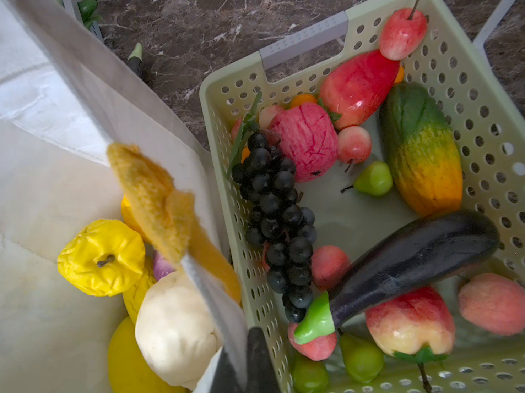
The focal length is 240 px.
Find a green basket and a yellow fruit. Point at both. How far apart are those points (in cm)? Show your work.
Green basket: at (519, 359), depth ~ 17.9 cm
Yellow fruit: at (100, 262), depth ~ 20.0 cm
Offset across the image ~ 33.4 cm
Depth offset = 20.0 - 17.9 = 2.1 cm
Total distance = sqrt(offset across the image**2 + depth offset**2) = sqrt(33.4**2 + 2.1**2) = 33.5 cm
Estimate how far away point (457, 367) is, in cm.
18.8
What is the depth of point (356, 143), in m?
0.23
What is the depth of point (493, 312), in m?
0.17
